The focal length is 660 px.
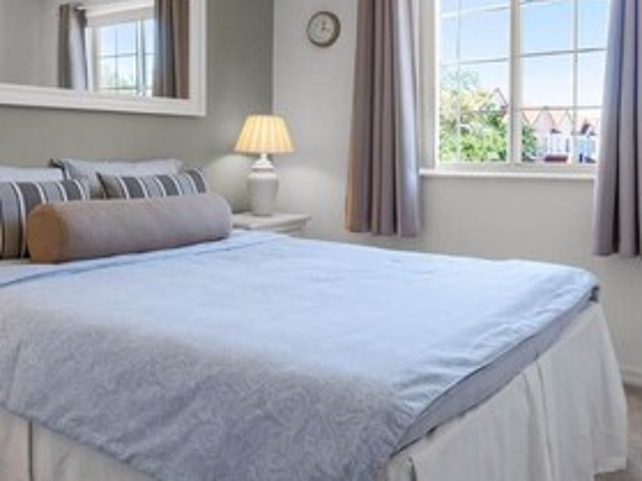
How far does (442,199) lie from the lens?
3.75 m

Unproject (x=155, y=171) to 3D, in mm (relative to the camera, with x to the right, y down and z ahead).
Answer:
(-836, -357, 3246)

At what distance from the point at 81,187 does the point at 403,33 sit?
1956 mm

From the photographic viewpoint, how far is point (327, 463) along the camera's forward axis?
121 centimetres

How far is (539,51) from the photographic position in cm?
343

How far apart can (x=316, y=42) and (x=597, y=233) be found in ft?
6.57

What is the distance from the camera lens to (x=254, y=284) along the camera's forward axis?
2.07m

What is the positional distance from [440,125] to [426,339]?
8.15 feet

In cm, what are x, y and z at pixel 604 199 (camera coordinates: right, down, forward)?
(128, -21, 311)

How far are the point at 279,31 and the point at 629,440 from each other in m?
3.00

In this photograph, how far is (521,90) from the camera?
11.5 ft

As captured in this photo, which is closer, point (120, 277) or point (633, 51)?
point (120, 277)

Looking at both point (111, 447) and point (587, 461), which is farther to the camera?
point (587, 461)

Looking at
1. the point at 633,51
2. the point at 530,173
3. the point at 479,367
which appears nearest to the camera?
the point at 479,367

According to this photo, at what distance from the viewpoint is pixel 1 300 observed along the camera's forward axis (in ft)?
6.21

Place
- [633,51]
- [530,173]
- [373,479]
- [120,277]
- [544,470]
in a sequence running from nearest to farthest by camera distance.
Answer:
[373,479], [544,470], [120,277], [633,51], [530,173]

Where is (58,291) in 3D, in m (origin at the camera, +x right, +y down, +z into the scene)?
(-0.77, 0.14, 1.92)

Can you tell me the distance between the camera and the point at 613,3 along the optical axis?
298 centimetres

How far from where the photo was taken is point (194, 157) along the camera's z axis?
3.78 meters

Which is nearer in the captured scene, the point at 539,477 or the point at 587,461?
the point at 539,477

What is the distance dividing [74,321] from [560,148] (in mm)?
2633

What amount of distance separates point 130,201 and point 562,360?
5.27 ft

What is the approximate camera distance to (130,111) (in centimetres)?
333
